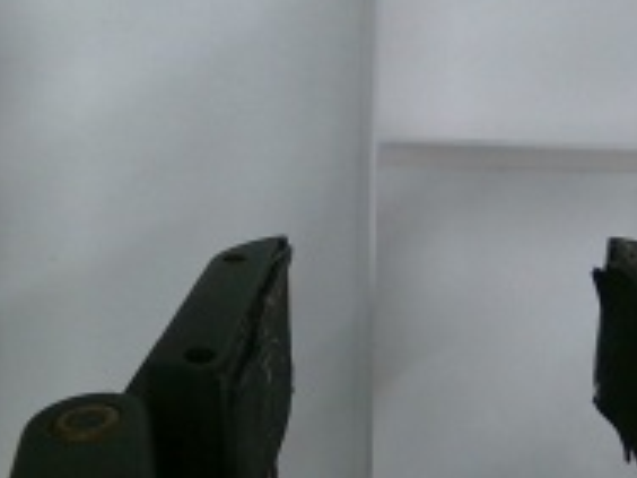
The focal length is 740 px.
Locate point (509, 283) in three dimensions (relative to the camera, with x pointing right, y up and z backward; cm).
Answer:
(3.9, -0.9, -14.6)

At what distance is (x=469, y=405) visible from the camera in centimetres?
14.6

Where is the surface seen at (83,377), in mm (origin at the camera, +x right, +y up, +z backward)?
(-46, -27, -149)

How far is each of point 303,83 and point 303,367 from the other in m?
0.057

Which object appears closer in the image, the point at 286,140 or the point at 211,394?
the point at 211,394

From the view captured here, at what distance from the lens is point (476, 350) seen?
146mm

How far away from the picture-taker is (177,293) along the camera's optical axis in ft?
0.488

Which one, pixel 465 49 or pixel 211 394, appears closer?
pixel 211 394

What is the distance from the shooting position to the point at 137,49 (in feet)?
0.494

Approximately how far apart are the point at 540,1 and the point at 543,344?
7.0cm

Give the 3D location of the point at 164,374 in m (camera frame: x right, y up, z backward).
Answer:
(-0.015, -0.013, -0.073)

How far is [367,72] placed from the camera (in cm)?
14.6

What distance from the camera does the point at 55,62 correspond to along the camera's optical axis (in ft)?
0.495

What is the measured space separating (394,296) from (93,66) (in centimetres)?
7.5

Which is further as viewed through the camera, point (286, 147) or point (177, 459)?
point (286, 147)

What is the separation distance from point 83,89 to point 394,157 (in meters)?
0.063

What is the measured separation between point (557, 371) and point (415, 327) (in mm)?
31

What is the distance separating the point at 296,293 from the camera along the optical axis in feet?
0.486

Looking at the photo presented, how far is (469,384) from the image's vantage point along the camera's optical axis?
0.146 metres

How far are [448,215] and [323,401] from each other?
4.5 cm

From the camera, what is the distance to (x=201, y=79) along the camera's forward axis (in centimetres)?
15.0
